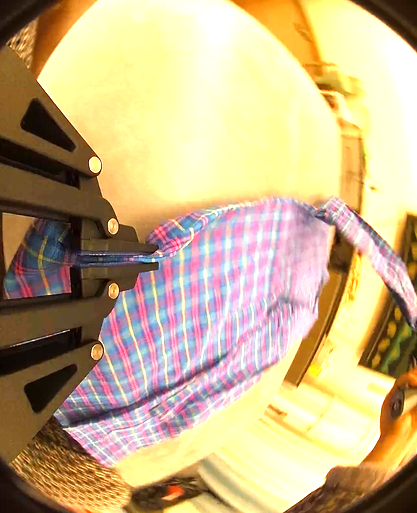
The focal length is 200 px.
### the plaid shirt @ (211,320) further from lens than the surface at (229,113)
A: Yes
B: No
A

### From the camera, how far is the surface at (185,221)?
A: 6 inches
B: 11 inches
A

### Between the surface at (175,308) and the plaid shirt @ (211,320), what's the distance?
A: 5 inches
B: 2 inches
B

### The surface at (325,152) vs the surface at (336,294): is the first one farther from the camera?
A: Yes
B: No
B

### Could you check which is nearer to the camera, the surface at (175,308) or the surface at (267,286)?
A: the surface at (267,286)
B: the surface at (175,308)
B

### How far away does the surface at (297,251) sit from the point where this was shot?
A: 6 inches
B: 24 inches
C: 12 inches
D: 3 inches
C

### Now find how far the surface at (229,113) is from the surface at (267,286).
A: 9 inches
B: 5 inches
A

